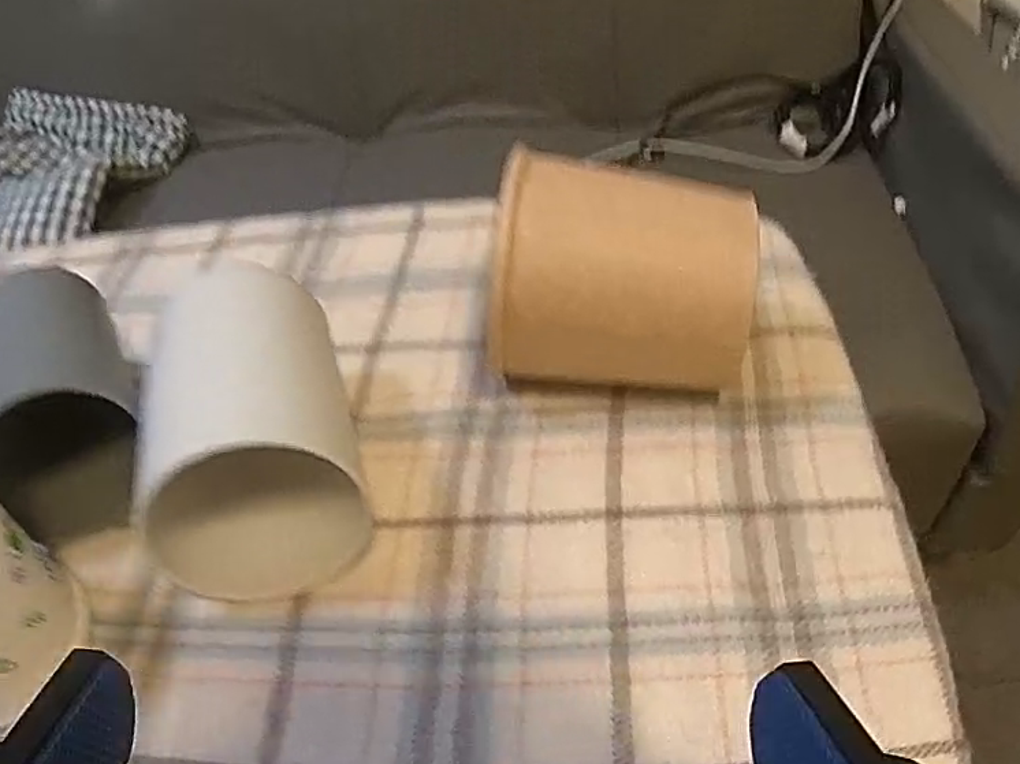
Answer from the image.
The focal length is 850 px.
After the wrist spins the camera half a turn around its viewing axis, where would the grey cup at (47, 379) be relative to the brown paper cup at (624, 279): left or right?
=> Right
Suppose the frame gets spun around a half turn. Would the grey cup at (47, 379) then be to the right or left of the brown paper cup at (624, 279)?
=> Right
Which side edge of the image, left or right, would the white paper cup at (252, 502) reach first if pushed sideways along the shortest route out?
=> Left
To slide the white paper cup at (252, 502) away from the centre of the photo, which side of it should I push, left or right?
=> Right
